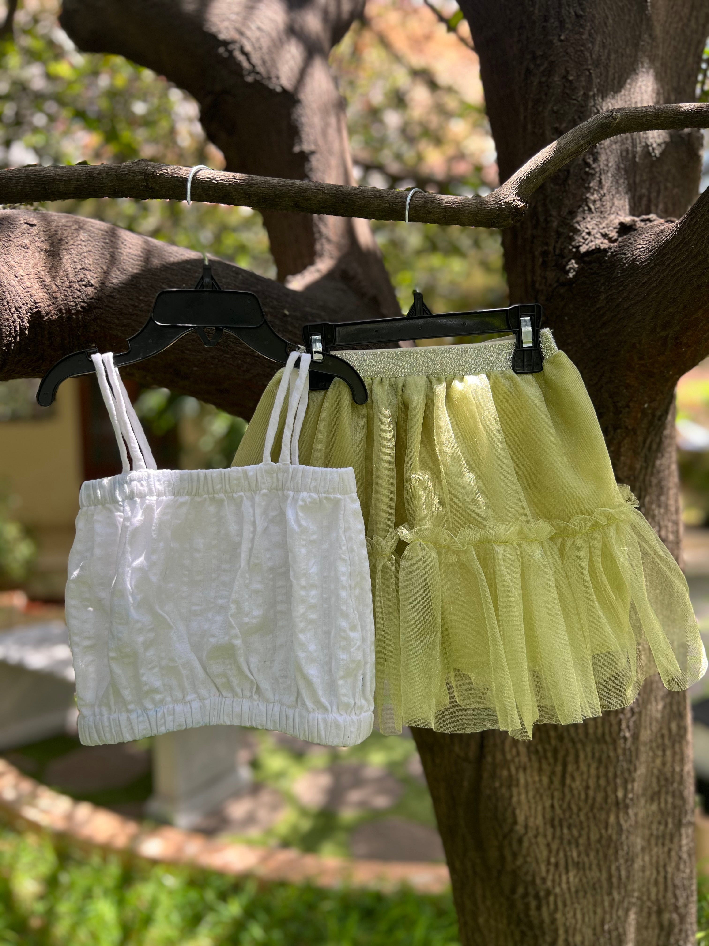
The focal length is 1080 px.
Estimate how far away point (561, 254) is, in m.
1.162
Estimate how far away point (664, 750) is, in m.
1.289
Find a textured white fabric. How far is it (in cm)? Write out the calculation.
Position in the image: (219, 593)
Edges: (95, 358), (338, 744)
Size in the image = sqrt((338 - 95)^2 + (744 - 358)^2) = 456 px
Physical size: about 41.6 cm
Distance = focal length * physical size / size in the image = 1080 * 41.6 / 456 = 98.5 cm
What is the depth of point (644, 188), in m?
1.207
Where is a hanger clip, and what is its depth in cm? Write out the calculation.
Position in the image: (526, 338)
Edges: (525, 306), (527, 374)
Size in the image = sqrt((527 - 525)^2 + (374 - 306)^2) = 68 px
Physical size: about 6.4 cm
Distance = focal length * physical size / size in the image = 1080 * 6.4 / 68 = 101.6 cm
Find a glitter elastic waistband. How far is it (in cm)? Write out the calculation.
Position in the image: (440, 359)
Edges: (333, 353), (558, 349)
Size in the image = sqrt((558 - 333)^2 + (353 - 349)^2) = 225 px
Physical size: about 21.4 cm
Distance = focal length * physical size / size in the image = 1080 * 21.4 / 225 = 102.7 cm
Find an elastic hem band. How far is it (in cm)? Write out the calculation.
Position in the image: (226, 716)
Edges: (78, 722), (373, 722)
Size in the image = 373 - 78 = 295 px
Physical size: about 26.7 cm
Distance = focal length * physical size / size in the image = 1080 * 26.7 / 295 = 97.7 cm
